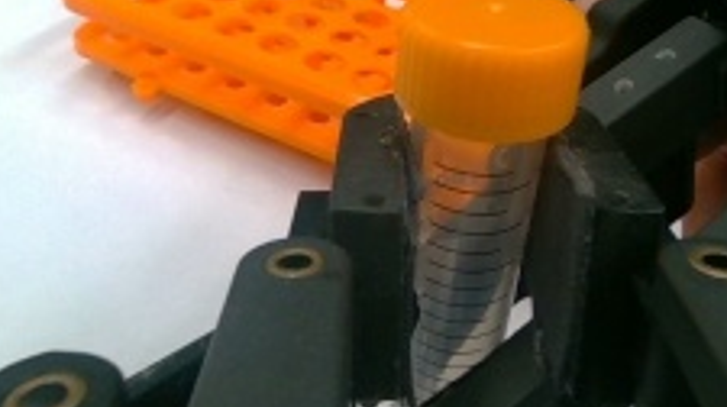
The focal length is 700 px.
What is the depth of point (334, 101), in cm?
27.9
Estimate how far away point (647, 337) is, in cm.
7.6
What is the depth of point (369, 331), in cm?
8.1
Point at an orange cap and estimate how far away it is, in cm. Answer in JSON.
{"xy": [492, 30], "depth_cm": 8.0}
